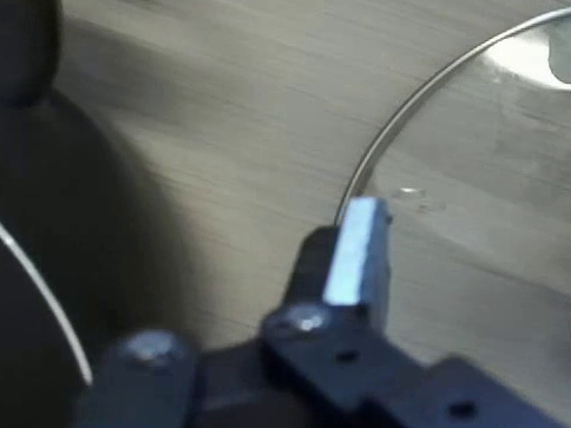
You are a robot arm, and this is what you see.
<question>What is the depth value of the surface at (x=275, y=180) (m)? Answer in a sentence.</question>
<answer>I'd say 0.348 m.</answer>
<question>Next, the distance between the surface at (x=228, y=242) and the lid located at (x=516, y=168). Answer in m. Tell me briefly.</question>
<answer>Approximately 0.119 m.</answer>
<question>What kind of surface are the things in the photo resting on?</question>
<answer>They are on a light greyish surface with a wood-grain look.</answer>
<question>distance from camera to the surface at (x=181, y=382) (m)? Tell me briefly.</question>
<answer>About 0.108 m from the camera.</answer>
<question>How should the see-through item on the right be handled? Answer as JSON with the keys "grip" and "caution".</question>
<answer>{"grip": "hold gently but securely", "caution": "it may be breakable, so avoid knocking or dropping it"}</answer>
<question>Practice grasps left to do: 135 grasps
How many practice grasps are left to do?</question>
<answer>135 grasps</answer>
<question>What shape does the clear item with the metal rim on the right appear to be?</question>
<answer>Round, with a curved edge</answer>
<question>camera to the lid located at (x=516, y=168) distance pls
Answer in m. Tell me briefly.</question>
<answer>Looks like 0.324 m.</answer>
